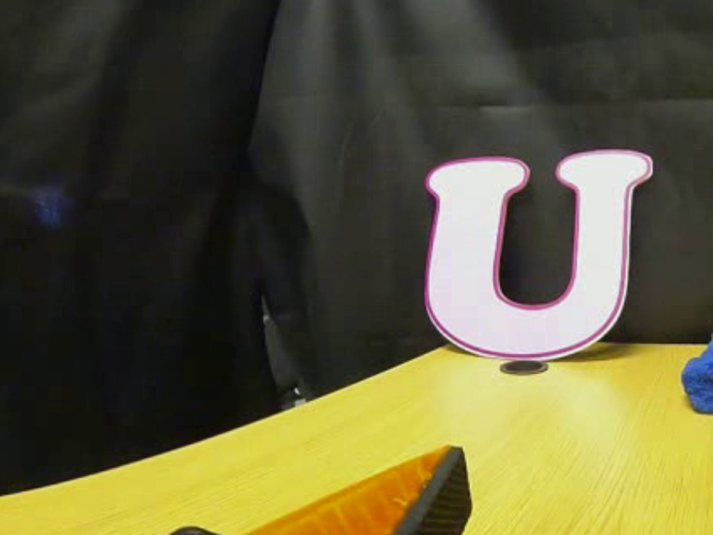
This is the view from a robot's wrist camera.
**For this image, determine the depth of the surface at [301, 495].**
~32.9 cm

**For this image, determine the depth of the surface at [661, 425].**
~35.4 cm

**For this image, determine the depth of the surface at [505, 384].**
~52.4 cm

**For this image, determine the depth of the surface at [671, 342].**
~55.2 cm

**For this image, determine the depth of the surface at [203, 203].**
~90.6 cm

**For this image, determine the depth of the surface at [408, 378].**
~58.6 cm

